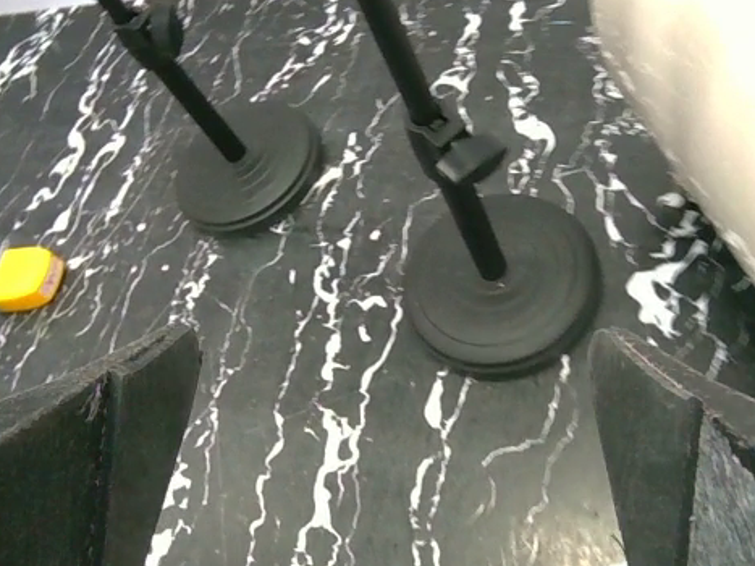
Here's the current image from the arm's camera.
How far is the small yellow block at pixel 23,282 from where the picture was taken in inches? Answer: about 19 in
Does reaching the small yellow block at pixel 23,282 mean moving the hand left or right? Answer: left
